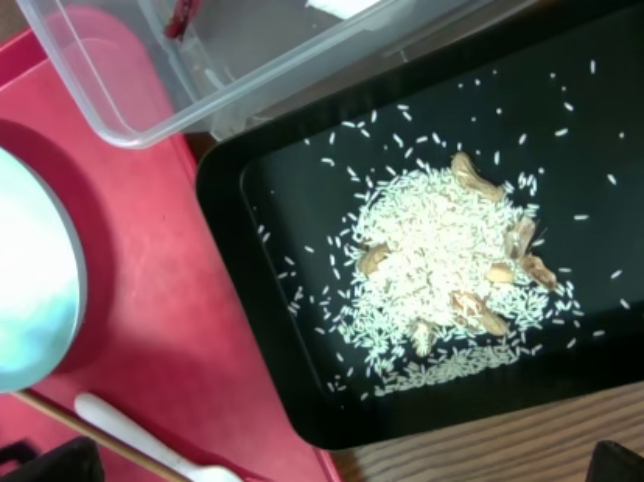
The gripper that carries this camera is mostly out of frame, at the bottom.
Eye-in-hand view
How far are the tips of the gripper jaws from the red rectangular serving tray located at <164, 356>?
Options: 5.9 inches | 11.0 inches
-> 11.0 inches
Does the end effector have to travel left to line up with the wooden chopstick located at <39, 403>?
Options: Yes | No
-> Yes
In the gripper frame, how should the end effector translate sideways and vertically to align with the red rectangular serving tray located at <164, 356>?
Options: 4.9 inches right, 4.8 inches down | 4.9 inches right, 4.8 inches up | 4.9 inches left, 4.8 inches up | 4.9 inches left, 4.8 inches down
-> 4.9 inches left, 4.8 inches down
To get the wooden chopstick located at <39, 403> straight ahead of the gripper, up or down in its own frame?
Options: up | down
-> down
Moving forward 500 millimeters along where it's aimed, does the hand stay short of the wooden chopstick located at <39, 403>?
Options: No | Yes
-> No
